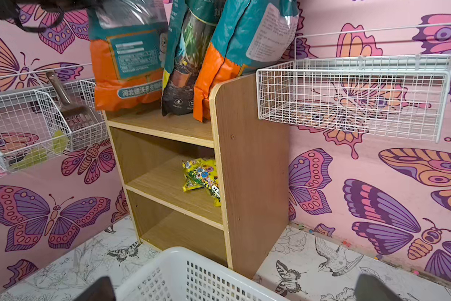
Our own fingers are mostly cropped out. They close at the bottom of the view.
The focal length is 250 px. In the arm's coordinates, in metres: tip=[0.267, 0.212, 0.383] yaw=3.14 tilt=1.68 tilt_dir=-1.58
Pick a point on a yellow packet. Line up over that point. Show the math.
Yellow packet: pixel (200, 178)
Where the gripper would land: below the picture
Offset right in the picture ≈ -0.090 m
Offset up in the picture ≈ 0.401 m
Picture right, in the arm's axes = (cos(yaw), sin(yaw)) = (cos(3.14), sin(3.14)) = (-1.000, 0.002)
Picture up, in the arm's axes = (-sin(yaw), cos(yaw)) = (-0.002, -1.000)
Move = offset right × picture right + offset up × picture up = -0.090 × (-1.000, 0.002) + 0.401 × (-0.002, -1.000) = (0.089, -0.401) m
New position = tip + move = (0.267, 0.212) + (0.089, -0.401) = (0.356, -0.189) m
Distance to move = √(0.089² + (-0.401)²) = 0.411 m
Lined up already (within 0.02 m)? 0.411 ≥ 0.02, so no
